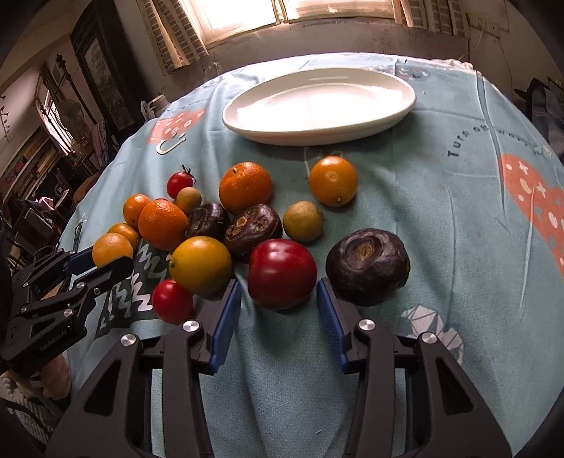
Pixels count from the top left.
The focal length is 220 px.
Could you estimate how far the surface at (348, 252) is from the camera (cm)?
I'd say 11.3 cm.
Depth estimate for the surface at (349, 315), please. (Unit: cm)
Roughly 8.2 cm from the viewpoint.
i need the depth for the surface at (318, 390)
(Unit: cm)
8.7 cm from the camera.
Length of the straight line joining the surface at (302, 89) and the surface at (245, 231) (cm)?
About 29.4 cm.
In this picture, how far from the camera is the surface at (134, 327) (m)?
Its depth is about 0.134 m.
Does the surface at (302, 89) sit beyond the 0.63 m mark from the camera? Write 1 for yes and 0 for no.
0
